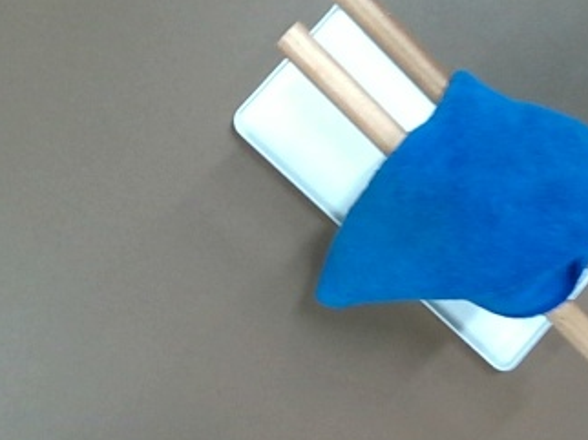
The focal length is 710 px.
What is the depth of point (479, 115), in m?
0.324
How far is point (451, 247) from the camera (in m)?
0.322
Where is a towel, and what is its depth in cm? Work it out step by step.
Pixel: (490, 209)
Opposite edges: (379, 172), (575, 281)
Span in the image = √((575 - 379)² + (281 - 172)²) = 224 px
Actual span ≈ 10.5 cm
Distance from the camera = focal length · actual span / span in the image = 710 · 10.5 / 224 = 33.3 cm
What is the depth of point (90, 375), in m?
0.424
